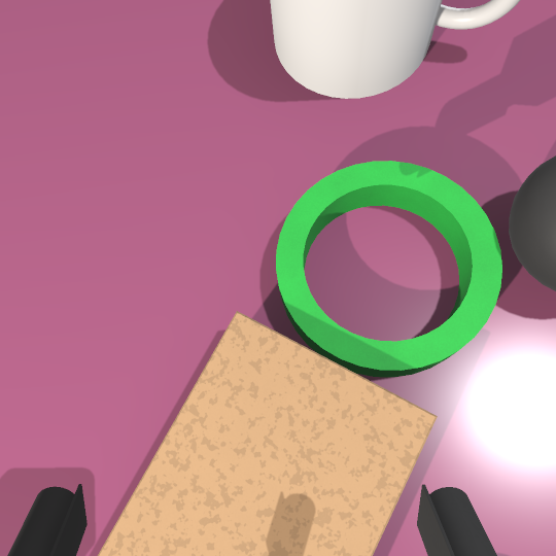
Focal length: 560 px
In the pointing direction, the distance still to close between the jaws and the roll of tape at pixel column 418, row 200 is 163mm.
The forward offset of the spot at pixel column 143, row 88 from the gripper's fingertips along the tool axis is 242mm.
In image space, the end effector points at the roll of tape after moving up.
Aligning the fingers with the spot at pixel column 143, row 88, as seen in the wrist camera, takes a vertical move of 86mm up.
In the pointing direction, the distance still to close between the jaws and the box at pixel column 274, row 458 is 80mm.
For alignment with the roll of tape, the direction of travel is right.
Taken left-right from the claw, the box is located 10mm to the right.
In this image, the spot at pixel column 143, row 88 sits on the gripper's left.
